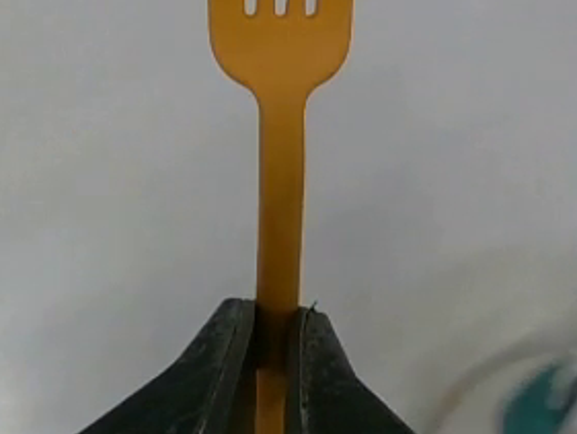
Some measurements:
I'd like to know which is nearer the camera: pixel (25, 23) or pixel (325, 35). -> pixel (325, 35)
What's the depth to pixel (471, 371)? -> ~397mm
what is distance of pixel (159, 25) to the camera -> ~395mm
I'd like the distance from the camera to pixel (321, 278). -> ~387mm
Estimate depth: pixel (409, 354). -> ~391mm
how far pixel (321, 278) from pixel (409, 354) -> ~57mm
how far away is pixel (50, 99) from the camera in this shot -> ~372mm
